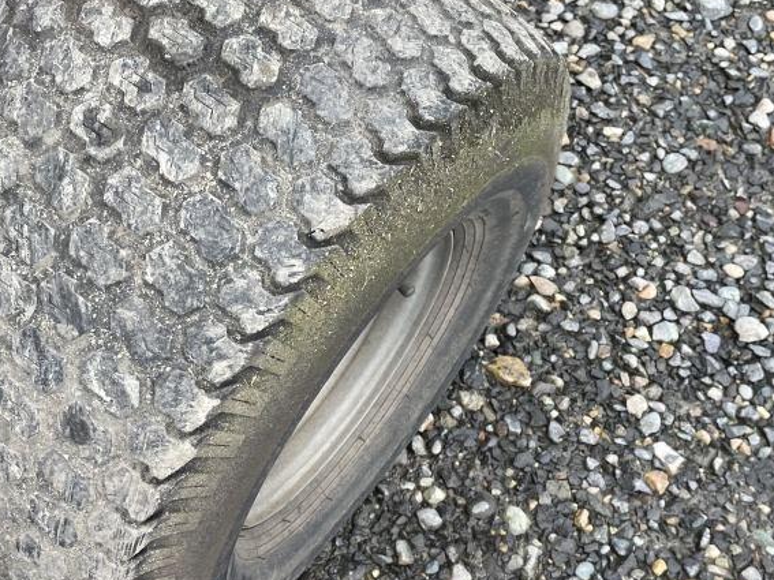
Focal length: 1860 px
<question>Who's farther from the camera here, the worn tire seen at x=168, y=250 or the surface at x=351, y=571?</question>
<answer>surface at x=351, y=571</answer>
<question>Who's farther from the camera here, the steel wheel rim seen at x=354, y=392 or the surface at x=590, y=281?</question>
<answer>surface at x=590, y=281</answer>
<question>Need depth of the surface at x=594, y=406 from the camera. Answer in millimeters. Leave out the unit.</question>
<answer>1539</answer>
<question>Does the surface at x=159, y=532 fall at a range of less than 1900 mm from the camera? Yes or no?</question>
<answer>Yes</answer>
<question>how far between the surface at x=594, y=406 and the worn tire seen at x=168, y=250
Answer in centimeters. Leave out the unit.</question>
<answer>64.2</answer>
